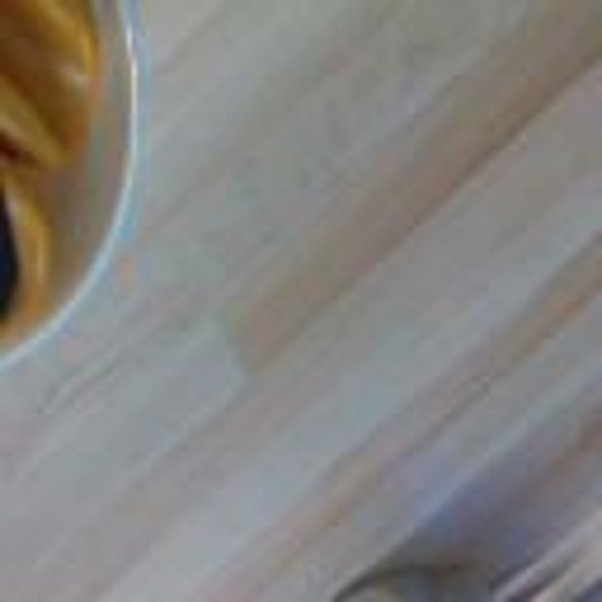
Q: Roughly how far is the point located at [72, 213] from pixel [566, 237] in the actual scene in cm? Number only.
A: 22.3
Q: From the viewpoint of this shot, is the point located at [72, 213] under 32 centimetres away?
A: Yep
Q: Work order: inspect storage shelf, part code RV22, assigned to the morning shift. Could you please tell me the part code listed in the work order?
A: RV22
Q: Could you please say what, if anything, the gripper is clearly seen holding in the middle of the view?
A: Nothing there that I can see.
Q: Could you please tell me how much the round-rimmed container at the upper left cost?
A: The photo can't show that.
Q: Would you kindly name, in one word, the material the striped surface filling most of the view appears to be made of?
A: Wood
